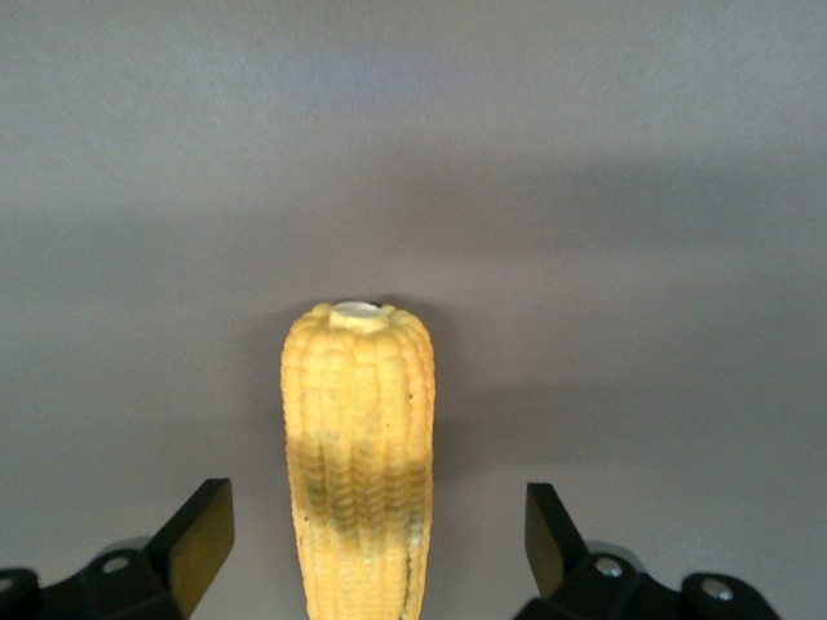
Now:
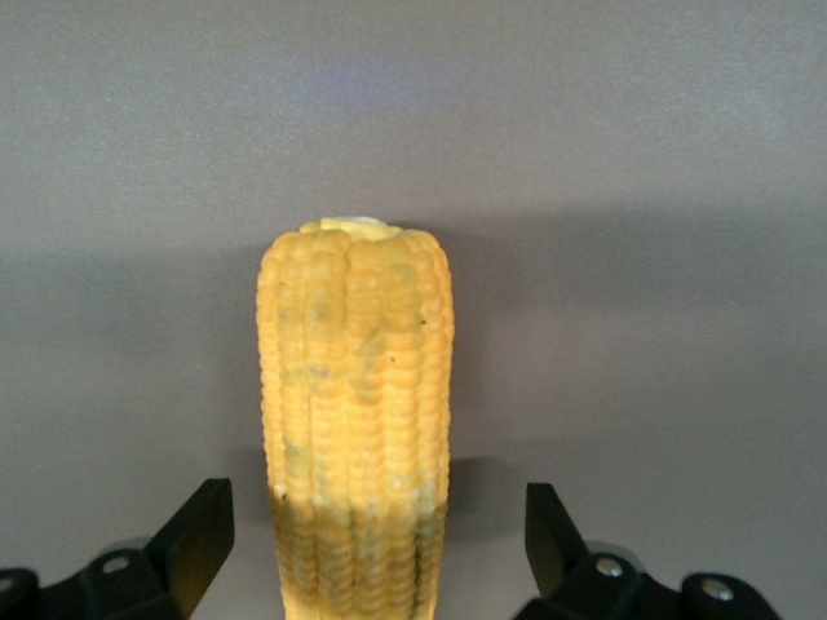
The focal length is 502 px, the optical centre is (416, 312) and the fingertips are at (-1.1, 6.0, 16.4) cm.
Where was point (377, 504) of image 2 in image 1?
[377, 527]
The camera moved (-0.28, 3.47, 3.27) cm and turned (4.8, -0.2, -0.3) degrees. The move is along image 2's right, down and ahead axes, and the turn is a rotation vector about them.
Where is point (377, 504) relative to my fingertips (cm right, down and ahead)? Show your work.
Match in image 1: (377, 527)
Lens distortion: small
Corrected for the turn = (377, 527) rotated by (-4.8, 0.2, 0.3) degrees = (376, 578)
Shift in y = 578 − 504 = 74 px
Pixels from centre = 578 − 312 = 266 px
Depth = (focal length × move down − pixels from centre × move ahead) ÷ shift = (502 × 3.47 − 266 × 3.27) ÷ 74 = (1741.94 − 869.82) ÷ 74 = 872.12 ÷ 74 = 11.8 cm
Right of the camera = (x − centre x) × depth ÷ focal length = (377 − 416) × 11.8 ÷ 502 = -0.9 cm
Down from the camera = (y − centre y) × depth ÷ focal length = (504 − 312) × 11.8 ÷ 502 = 4.5 cm
From the fingertips = (right, down, depth) − fingertips = (-0.9, 4.5, 11.8) − (-1.1, 6.0, 16.4) = (0.2, -1.5, -4.6) cm
Between the fingers? no
